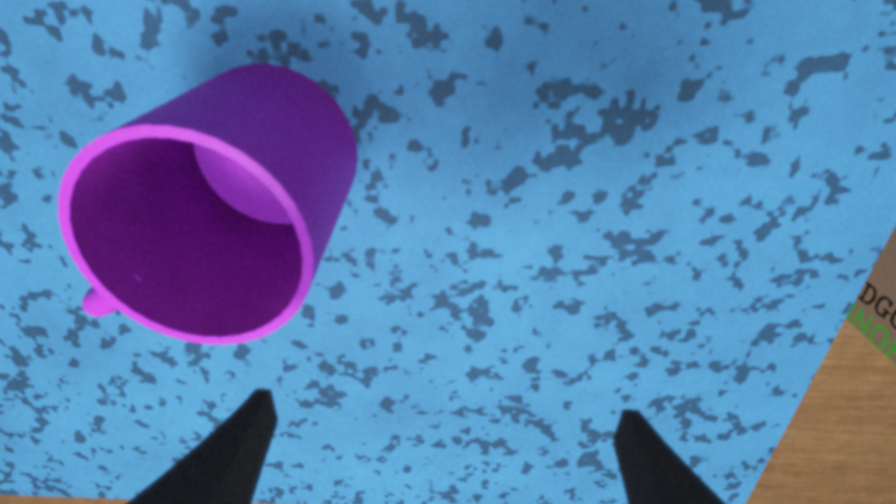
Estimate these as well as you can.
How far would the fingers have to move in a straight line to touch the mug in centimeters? Approximately 13.7 cm.
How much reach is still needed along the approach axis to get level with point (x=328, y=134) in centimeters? Something like 8.6 cm.
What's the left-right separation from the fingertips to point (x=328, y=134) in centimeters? Just about 4.4 cm to the left.
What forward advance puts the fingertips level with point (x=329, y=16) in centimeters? That'd be 11.6 cm.
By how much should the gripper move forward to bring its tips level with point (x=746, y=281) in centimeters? Approx. 11.8 cm.
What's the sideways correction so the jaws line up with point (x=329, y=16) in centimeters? Looks like 4.7 cm to the left.
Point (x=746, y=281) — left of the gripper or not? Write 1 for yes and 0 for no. 0
